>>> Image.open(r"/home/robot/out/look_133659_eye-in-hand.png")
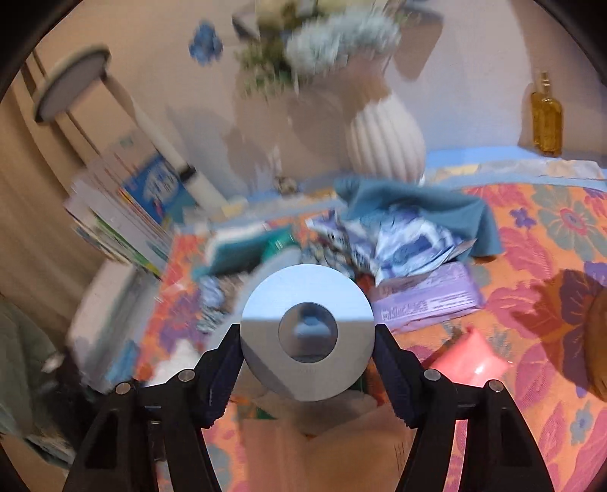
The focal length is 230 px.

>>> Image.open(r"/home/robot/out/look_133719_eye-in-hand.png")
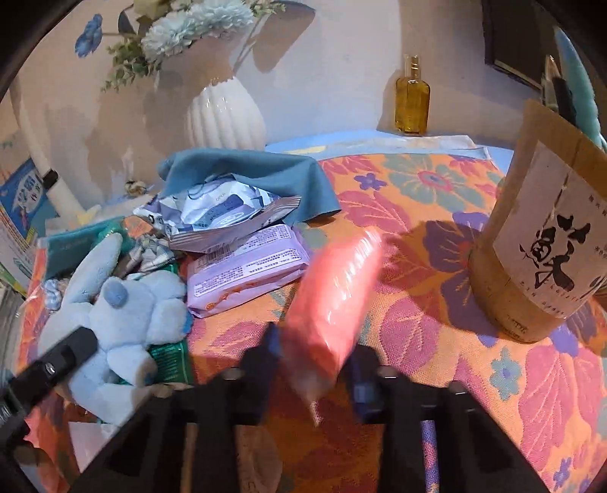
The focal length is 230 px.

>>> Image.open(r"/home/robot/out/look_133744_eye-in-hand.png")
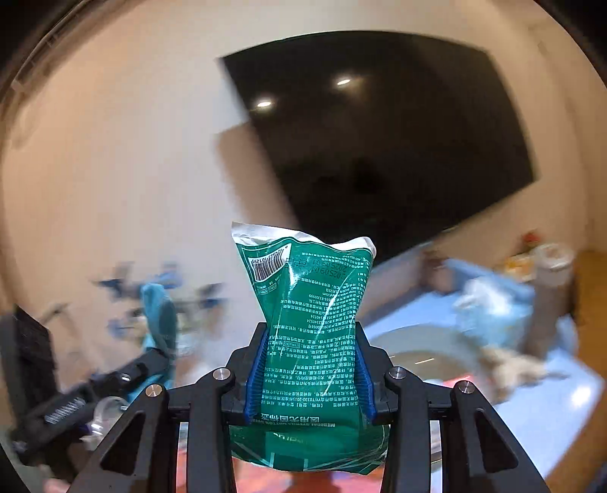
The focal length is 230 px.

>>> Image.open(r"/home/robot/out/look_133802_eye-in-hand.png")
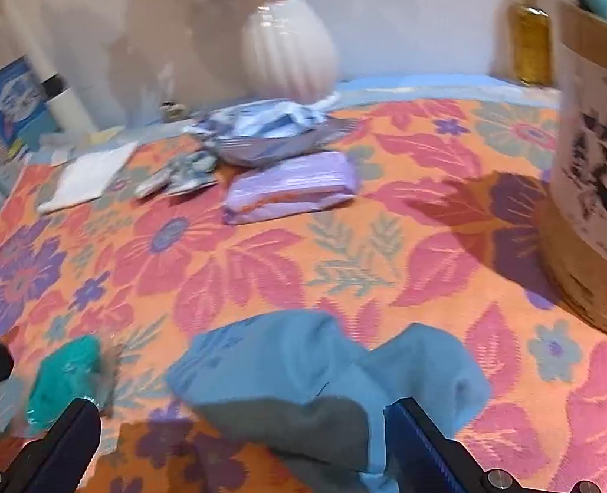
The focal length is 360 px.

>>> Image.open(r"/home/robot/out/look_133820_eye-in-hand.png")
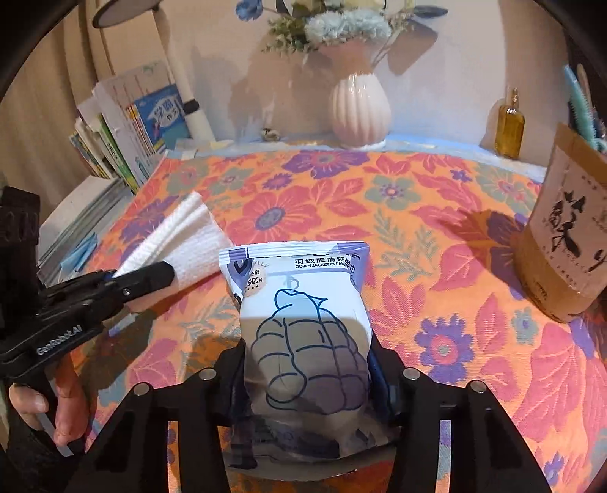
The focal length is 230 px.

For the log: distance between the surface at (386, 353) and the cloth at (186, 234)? approximately 14.3 centimetres
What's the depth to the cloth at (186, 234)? approximately 14.7 centimetres
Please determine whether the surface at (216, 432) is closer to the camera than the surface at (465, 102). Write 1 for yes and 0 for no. 1
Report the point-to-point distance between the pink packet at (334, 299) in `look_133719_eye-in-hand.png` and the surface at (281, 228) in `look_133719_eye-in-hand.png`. approximately 8.2 centimetres
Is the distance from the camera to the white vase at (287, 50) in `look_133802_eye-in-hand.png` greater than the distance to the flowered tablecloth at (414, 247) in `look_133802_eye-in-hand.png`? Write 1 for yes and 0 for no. 1
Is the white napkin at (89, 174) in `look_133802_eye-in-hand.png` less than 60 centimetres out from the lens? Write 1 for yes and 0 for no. 1
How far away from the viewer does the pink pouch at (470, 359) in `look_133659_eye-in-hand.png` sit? approximately 10.6 centimetres
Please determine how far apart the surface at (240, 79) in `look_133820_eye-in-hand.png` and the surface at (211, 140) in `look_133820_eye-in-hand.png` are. approximately 15.1 centimetres
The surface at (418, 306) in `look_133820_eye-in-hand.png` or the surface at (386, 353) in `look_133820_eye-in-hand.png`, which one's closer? the surface at (386, 353) in `look_133820_eye-in-hand.png`
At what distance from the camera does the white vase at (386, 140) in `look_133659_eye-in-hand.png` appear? approximately 20.0 centimetres
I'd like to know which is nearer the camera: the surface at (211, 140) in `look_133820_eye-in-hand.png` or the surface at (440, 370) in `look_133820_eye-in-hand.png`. the surface at (440, 370) in `look_133820_eye-in-hand.png`
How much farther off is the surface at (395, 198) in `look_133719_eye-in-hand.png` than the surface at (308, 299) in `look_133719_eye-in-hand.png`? approximately 9.7 centimetres
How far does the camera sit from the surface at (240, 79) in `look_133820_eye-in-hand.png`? approximately 35.2 centimetres
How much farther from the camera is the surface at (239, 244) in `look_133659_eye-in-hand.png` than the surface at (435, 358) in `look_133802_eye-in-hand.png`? 8.9 centimetres
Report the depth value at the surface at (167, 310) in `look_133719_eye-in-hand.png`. approximately 12.0 centimetres
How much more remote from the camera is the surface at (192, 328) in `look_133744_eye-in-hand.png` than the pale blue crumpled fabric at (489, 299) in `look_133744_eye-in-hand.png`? approximately 13.1 centimetres
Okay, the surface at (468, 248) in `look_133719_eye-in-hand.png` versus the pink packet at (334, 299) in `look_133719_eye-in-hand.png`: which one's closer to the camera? the pink packet at (334, 299) in `look_133719_eye-in-hand.png`
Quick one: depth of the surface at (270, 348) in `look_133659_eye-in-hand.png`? approximately 10.4 centimetres
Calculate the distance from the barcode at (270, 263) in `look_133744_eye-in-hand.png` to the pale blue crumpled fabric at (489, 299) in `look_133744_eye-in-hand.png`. approximately 42.3 centimetres
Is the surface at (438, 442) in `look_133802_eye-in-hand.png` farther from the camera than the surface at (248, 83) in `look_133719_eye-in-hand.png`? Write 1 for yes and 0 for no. 0
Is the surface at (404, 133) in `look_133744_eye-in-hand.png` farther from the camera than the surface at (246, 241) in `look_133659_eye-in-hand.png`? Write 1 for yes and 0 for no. 1
